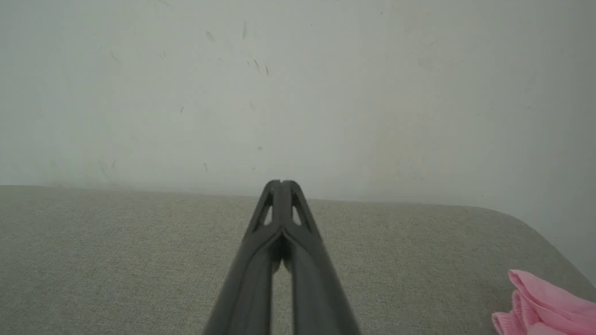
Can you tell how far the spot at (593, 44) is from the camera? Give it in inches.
16.9 in
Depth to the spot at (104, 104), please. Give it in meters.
0.557 m
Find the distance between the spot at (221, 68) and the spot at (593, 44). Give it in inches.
23.9 in
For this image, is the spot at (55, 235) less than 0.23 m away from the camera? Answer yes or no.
no
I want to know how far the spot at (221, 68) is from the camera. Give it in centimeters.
49.9 cm
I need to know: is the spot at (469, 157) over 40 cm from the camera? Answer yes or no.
yes
